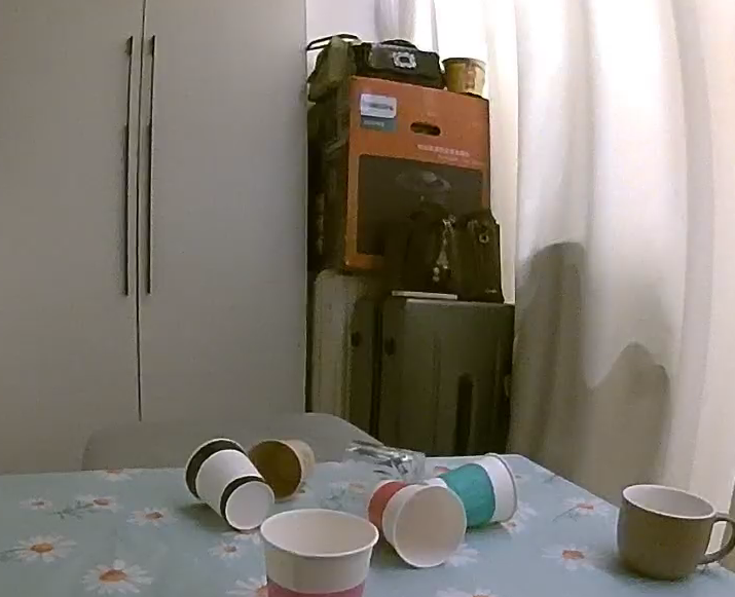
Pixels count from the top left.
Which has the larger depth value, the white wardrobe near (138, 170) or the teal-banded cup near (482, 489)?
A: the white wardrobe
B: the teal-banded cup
A
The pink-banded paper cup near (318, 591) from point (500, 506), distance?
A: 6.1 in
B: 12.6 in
B
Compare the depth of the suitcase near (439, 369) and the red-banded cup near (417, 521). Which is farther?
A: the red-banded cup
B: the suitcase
B
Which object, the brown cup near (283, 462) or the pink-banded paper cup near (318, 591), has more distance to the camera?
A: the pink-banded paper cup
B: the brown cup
B
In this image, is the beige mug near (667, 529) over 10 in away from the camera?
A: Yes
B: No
A
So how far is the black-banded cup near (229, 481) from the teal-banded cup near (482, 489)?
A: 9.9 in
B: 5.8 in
A
